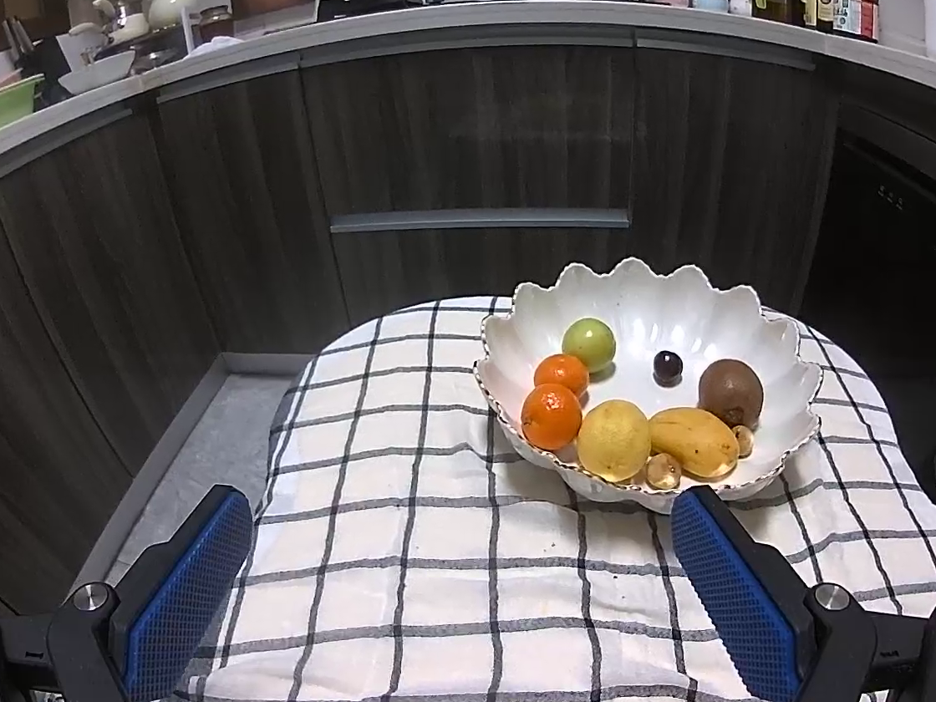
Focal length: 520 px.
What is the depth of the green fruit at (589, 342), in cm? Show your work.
True size ≈ 5.1 cm
Edges: (569, 326), (613, 362)
Apparent size = √((613 − 569)² + (362 − 326)²) = 57 px
Distance = focal length × true size / apparent size = 520 × 5.1 / 57 = 46.5 cm
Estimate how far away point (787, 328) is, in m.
0.392
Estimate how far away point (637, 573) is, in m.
0.306
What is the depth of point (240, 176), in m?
0.961
